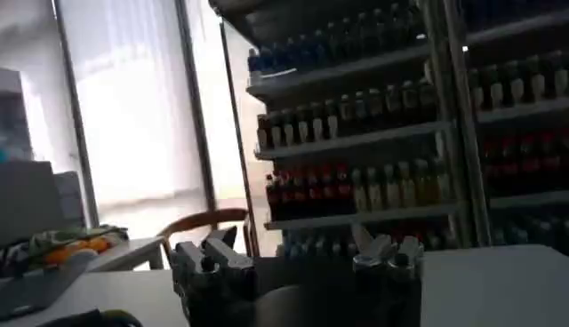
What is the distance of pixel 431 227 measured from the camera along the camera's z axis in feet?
4.556

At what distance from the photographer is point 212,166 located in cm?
227.7

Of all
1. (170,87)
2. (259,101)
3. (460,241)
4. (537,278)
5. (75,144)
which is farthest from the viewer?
(75,144)

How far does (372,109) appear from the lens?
1.368 m

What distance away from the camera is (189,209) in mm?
2360

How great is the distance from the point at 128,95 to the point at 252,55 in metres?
1.447

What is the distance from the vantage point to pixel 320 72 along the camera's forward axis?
1.408 m

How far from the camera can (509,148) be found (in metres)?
1.217

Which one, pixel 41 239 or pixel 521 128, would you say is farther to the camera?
pixel 521 128

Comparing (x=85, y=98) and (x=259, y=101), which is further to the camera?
(x=85, y=98)

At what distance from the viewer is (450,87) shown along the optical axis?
1239mm

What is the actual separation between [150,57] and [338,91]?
1664 mm

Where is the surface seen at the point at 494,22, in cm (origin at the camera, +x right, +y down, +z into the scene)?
(84.9, -60.1, 119.5)

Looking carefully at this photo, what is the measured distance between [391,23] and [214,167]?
1540mm

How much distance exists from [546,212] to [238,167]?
178.4 centimetres

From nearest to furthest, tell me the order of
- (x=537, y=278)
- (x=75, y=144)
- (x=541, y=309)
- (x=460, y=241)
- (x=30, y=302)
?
(x=541, y=309), (x=537, y=278), (x=30, y=302), (x=460, y=241), (x=75, y=144)

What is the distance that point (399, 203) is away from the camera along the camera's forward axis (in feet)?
4.362

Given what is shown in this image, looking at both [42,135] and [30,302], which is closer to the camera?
[30,302]

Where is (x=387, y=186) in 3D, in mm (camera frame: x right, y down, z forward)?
(453, 77, 1343)

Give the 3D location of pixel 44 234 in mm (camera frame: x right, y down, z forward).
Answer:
(-975, 259, 1164)

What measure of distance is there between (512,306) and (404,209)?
3.051 ft

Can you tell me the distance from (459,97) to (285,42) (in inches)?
33.58

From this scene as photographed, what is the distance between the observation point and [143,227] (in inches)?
98.54
